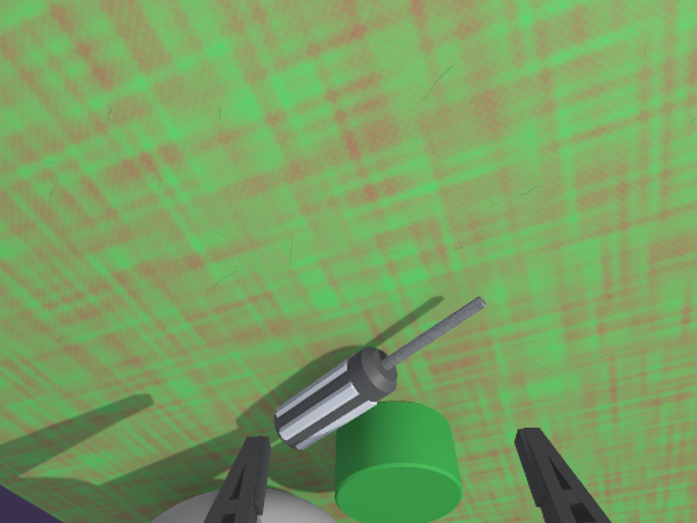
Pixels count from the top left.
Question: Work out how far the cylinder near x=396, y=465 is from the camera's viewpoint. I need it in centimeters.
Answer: 17

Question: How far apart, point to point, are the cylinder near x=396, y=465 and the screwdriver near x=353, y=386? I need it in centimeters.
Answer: 4

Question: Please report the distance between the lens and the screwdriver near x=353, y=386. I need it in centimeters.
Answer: 16

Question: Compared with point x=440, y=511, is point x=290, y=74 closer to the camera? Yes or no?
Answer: Yes

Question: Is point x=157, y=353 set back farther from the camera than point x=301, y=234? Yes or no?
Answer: Yes

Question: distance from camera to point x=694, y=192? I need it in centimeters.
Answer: 13

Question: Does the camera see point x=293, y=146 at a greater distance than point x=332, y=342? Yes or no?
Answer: No

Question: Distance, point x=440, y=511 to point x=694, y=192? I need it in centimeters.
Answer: 15

